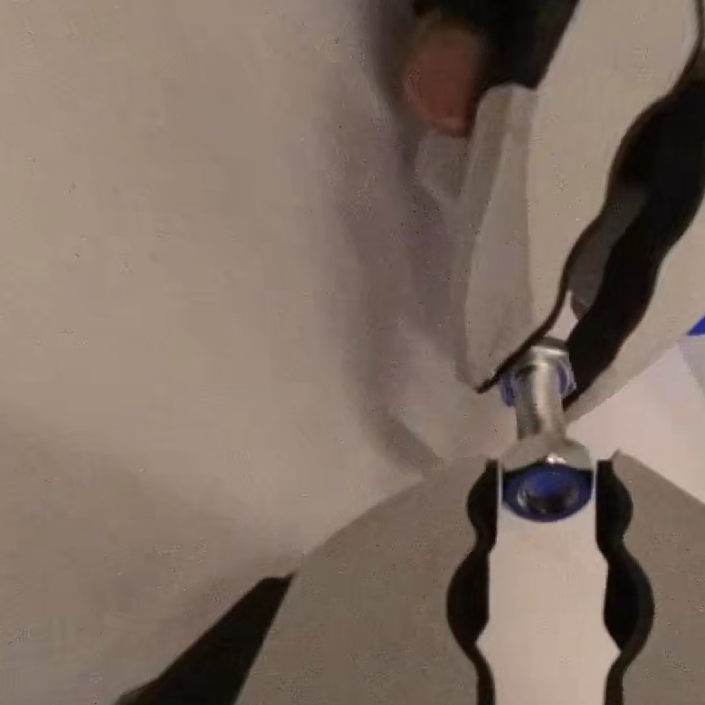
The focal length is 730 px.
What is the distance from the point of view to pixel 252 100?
17.8 centimetres

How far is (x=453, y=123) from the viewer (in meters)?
0.165

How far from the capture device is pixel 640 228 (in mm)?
163

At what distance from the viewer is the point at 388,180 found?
0.688 ft

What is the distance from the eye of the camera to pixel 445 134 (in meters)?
0.170

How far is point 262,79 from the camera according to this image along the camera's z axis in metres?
0.182

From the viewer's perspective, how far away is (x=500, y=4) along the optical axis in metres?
0.151
